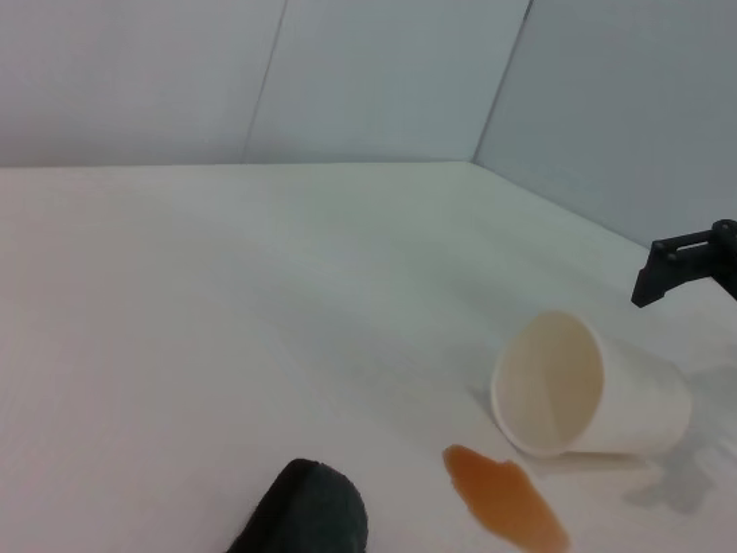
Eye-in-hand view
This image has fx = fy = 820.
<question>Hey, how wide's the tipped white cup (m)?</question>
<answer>Around 0.063 meters</answer>
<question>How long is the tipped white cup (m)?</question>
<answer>Around 0.105 meters</answer>
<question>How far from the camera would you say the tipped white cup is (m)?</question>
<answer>Around 0.399 meters</answer>
